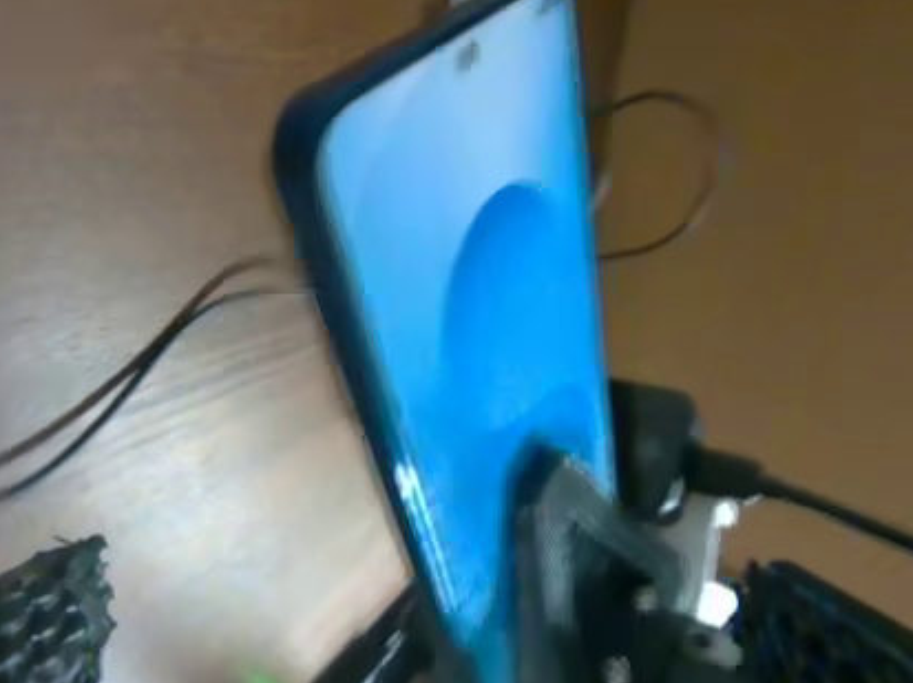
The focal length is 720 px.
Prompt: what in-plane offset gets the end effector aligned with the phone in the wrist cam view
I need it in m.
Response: 0.000 left, then 0.053 up

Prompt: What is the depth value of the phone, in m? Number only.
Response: 0.101

